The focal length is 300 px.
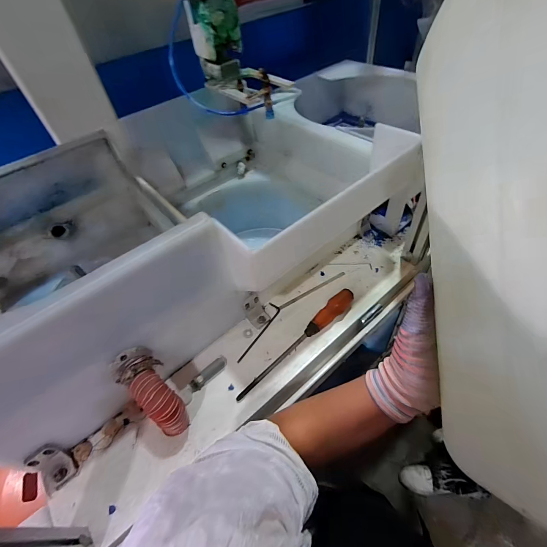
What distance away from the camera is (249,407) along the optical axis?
19.95 inches

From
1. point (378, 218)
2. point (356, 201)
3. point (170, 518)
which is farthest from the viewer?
point (378, 218)

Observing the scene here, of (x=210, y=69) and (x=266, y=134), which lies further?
(x=266, y=134)

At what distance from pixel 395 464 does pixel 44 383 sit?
4.098 ft

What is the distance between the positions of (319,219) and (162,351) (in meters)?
0.362

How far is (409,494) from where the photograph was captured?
1111mm

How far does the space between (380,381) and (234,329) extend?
353 mm

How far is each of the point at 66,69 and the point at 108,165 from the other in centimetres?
18.5

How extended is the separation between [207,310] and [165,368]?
0.127 metres

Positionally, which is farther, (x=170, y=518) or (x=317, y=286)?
(x=317, y=286)

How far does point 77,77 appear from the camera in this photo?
602mm

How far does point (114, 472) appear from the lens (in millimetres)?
462

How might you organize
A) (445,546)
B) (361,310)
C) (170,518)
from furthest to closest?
1. (445,546)
2. (361,310)
3. (170,518)

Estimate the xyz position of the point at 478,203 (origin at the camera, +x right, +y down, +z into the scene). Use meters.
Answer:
(0.141, -0.048, 0.205)

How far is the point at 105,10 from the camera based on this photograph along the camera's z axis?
0.763 metres

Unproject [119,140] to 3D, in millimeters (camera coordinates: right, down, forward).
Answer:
(-359, -311, 694)

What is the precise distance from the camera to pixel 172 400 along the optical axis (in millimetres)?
437

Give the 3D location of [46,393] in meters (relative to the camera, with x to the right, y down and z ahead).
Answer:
(-0.328, 0.173, 0.429)

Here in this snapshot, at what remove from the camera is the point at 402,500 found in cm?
111.7

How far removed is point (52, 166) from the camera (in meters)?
0.630

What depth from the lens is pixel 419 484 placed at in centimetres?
111.1

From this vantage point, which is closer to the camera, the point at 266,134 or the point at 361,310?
the point at 361,310

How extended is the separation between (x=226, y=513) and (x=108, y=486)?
392 mm
